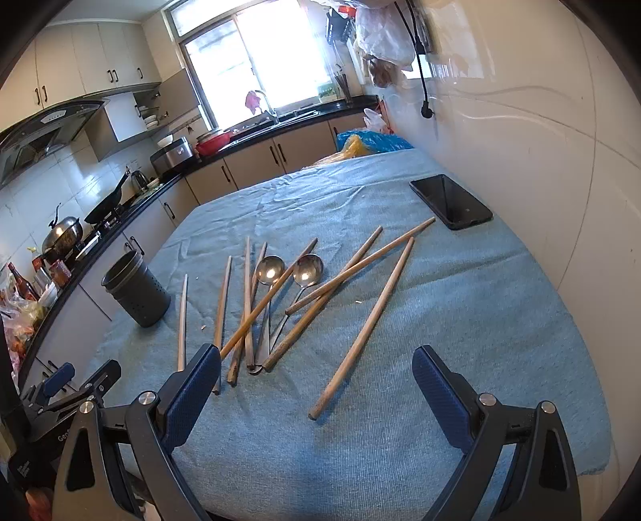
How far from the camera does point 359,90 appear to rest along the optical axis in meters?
1.486

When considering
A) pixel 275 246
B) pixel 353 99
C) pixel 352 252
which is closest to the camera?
pixel 352 252

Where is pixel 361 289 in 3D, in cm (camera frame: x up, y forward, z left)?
(-1.3, 25.9, -4.8)

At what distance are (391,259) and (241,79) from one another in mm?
2241

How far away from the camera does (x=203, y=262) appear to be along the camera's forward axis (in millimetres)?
411

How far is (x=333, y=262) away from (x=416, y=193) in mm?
206

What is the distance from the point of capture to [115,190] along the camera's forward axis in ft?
3.306

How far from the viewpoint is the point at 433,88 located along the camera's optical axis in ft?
1.573

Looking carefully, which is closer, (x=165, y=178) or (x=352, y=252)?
(x=352, y=252)

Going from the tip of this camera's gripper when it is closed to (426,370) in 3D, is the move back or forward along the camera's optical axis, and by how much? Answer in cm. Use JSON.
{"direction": "back", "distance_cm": 3.5}

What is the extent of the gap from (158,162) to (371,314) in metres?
1.890

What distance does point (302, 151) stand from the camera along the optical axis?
142.5 centimetres

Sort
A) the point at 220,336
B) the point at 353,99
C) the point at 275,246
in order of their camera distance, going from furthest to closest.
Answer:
the point at 353,99 > the point at 275,246 > the point at 220,336

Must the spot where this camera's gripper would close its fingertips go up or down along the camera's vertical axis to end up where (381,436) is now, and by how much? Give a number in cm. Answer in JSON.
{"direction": "down", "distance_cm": 7.6}

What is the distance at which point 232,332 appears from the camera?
265 mm

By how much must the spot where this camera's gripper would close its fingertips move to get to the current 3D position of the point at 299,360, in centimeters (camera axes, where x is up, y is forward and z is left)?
(-3.9, 8.4, 1.6)

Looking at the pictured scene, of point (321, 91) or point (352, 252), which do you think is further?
point (321, 91)

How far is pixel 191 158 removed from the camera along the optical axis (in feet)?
4.935

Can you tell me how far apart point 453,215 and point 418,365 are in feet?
0.885

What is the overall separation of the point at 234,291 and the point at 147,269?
0.149 meters

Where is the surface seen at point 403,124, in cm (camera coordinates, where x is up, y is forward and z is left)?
(68.1, 89.6, -39.0)

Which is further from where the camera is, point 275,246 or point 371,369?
point 275,246

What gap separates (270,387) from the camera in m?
0.199

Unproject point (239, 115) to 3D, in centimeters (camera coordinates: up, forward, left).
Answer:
(144.9, 178.9, 68.7)

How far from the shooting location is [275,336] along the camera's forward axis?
9.56 inches

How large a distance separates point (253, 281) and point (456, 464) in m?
0.295

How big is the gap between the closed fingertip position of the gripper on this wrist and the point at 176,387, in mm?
77
